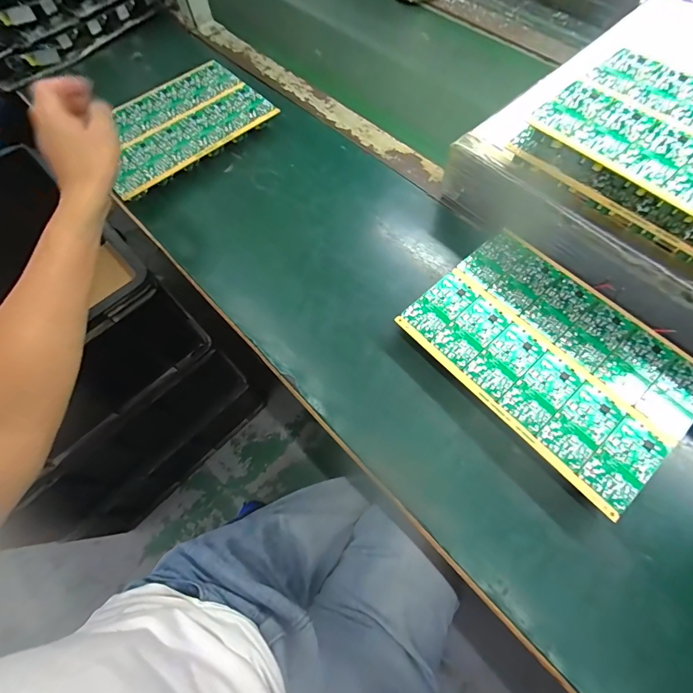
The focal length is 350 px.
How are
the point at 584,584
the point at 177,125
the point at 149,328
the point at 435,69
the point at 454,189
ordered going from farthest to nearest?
the point at 149,328
the point at 435,69
the point at 177,125
the point at 454,189
the point at 584,584

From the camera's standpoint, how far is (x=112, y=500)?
2.664 ft

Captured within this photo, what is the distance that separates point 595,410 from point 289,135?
20.12 inches

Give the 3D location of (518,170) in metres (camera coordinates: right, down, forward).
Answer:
(0.173, -0.176, 0.351)

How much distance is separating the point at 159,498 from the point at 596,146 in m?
1.217

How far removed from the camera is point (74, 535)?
78.8cm

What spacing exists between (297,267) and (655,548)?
1.391 ft

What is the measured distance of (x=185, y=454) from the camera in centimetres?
96.1

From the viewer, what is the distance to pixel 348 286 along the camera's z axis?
0.400 meters

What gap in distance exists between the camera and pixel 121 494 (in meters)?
0.827

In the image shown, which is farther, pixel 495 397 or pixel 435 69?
pixel 435 69

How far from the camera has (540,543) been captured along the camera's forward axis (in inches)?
11.48

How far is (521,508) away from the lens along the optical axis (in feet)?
0.990

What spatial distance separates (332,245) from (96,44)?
700mm

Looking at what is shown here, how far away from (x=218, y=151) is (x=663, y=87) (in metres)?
0.503

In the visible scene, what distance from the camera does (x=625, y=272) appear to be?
1.064ft

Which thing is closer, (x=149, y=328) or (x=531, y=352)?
(x=531, y=352)

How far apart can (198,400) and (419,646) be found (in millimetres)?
642

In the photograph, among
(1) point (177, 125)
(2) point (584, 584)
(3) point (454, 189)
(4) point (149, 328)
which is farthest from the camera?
(4) point (149, 328)

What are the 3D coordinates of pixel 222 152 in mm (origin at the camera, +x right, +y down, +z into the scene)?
(-175, -275, 499)

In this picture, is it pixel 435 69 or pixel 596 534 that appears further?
pixel 435 69

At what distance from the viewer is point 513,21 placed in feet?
2.063

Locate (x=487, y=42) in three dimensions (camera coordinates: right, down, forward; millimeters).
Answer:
(247, -532, 613)
